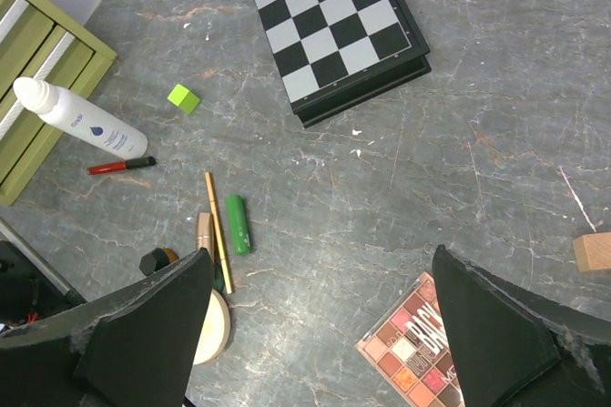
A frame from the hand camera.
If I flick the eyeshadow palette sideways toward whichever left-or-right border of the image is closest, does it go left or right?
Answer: right
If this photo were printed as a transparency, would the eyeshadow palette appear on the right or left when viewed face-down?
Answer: left
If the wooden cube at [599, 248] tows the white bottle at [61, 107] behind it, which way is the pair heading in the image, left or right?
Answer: right
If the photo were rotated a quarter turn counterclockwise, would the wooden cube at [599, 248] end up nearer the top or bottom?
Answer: top
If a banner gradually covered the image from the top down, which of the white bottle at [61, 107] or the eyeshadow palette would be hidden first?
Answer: the white bottle
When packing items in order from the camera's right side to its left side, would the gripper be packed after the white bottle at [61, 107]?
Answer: no
